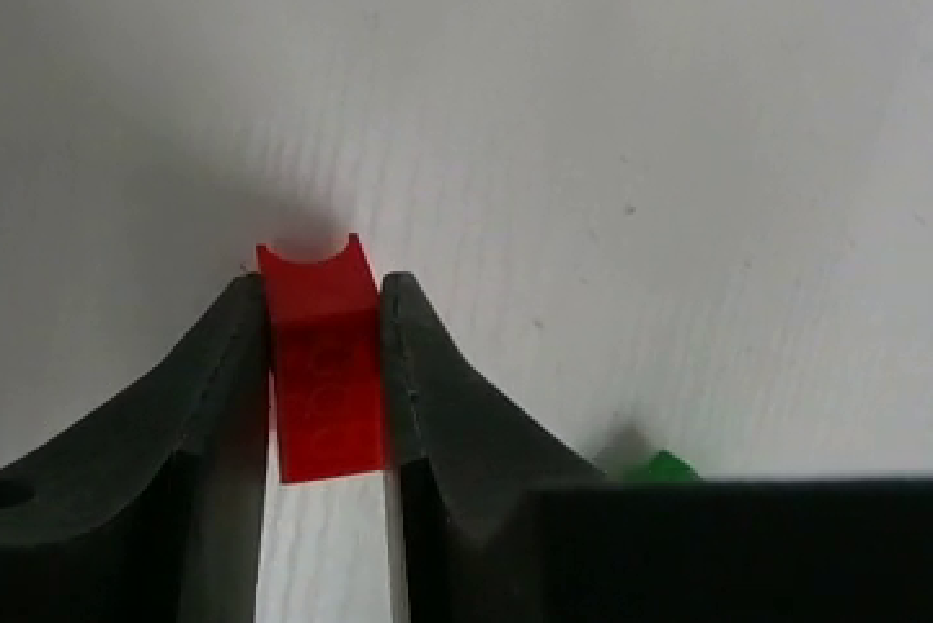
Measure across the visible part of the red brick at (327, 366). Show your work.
Actual size ≈ 3.1 cm
Endpoints: (316, 263), (339, 476)
Size in the image = √((339 - 316)² + (476 - 263)²) = 214 px
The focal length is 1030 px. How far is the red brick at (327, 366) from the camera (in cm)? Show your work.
Depth = focal length · actual size / size in the image = 1030 · 3.1 / 214 = 14.9 cm
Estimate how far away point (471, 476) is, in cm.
7.7
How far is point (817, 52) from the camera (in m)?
0.19
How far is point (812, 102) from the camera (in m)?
0.19
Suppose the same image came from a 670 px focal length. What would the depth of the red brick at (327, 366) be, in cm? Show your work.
Depth = focal length · actual size / size in the image = 670 · 3.1 / 214 = 9.7 cm
